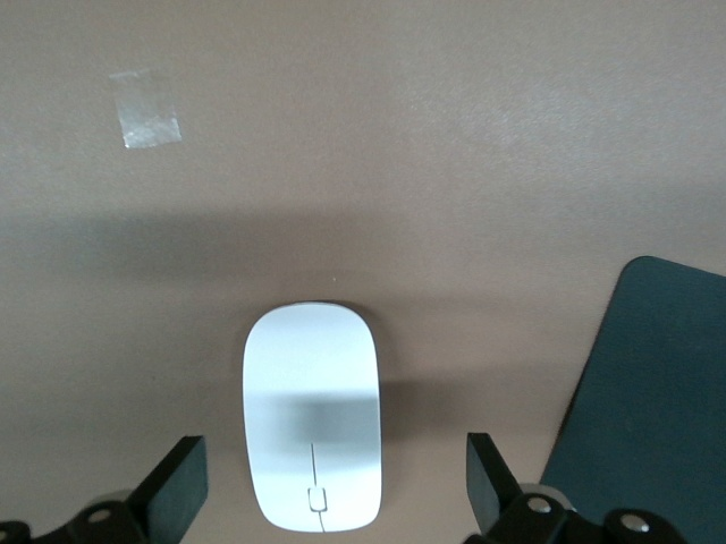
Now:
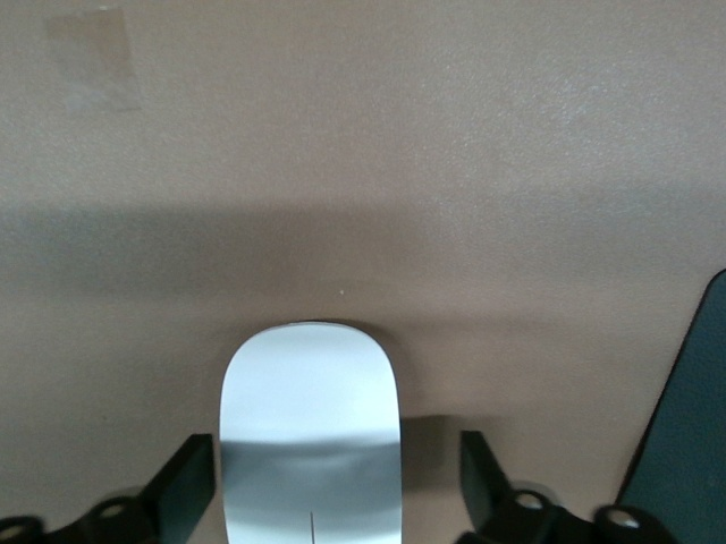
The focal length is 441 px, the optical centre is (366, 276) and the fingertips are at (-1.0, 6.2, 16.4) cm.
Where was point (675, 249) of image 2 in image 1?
[594, 244]
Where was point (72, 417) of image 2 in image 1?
[129, 377]
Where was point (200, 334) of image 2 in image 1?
[226, 313]
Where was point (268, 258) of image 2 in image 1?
[277, 254]
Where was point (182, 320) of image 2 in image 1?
[212, 301]
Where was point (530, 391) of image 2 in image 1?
[483, 357]
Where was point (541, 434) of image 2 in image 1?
[493, 392]
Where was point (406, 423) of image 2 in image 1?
[384, 386]
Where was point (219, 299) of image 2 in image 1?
[240, 285]
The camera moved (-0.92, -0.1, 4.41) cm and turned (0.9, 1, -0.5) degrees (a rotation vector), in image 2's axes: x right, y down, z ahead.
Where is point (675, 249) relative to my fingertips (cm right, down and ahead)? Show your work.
Same point in image 1: (594, 244)
Lens distortion: small
Corrected for the turn = (594, 244) rotated by (-0.9, -1, 0.5) degrees = (584, 253)
Shift in x = 584 - 675 = -91 px
Pixels from centre = 584 - 366 = 218 px
Depth = (focal length * move right - pixels from centre * move ahead) / shift = (441 * (-0.92) - 218 * 4.41) / (-91) = (-405.72 - 961.38) / (-91) = -1367.1 / (-91) = 15.0 cm
Right of the camera = (x - centre x) * depth / focal length = (675 - 366) * 15.0 / 441 = 10.5 cm
Down from the camera = (y - centre y) * depth / focal length = (249 - 276) * 15.0 / 441 = -0.9 cm
Offset = (right, down, depth) - fingertips = (10.5, -0.9, 15.0) - (-1.0, 6.2, 16.4) = (11.5, -7.1, -1.4) cm
Between the fingers? no
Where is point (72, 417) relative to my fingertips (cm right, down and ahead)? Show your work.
Same point in image 1: (129, 377)
Lens distortion: small
Corrected for the turn = (129, 377) rotated by (-0.9, -1, 0.5) degrees = (117, 383)
Shift in x = 117 - 72 = 45 px
Pixels from centre = 117 - 366 = -249 px
Depth = (focal length * move right - pixels from centre * move ahead) / shift = (441 * (-0.92) - (-249) * 4.41) / 45 = (-405.72 - (-1098.09)) / 45 = 692.37 / 45 = 15.4 cm
Right of the camera ~ -10.4 cm
Down from the camera ~ 5.0 cm
Offset = (right, down, depth) - fingertips = (-10.4, 5.0, 15.4) - (-1.0, 6.2, 16.4) = (-9.4, -1.2, -1.0) cm
Between the fingers? no
